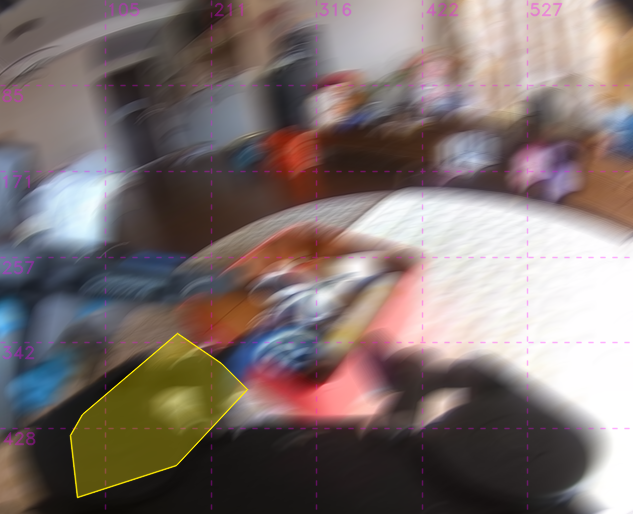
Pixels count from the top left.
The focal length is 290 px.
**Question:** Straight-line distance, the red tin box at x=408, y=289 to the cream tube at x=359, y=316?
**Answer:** That's roughly 0.06 meters.

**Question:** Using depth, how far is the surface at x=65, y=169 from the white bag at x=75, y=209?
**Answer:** Looks like 1.93 meters.

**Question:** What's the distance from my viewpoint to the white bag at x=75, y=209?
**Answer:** Roughly 0.71 meters from the viewpoint.

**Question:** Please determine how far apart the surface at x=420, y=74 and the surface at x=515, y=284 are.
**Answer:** They're about 1.83 meters apart.

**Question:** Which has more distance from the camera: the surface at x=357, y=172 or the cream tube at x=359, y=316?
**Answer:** The surface at x=357, y=172 is more distant.

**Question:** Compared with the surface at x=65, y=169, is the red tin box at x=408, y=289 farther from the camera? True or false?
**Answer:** false

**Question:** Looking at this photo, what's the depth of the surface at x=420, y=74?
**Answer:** Depth: 1.52 meters.

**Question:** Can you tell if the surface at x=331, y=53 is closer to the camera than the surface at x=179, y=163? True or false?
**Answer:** true

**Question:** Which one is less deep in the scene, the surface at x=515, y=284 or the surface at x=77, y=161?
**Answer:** The surface at x=515, y=284, I think.

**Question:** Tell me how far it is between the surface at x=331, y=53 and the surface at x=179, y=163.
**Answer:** roughly 2.99 meters

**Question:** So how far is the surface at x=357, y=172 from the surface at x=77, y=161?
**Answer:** 2.48 meters or so.

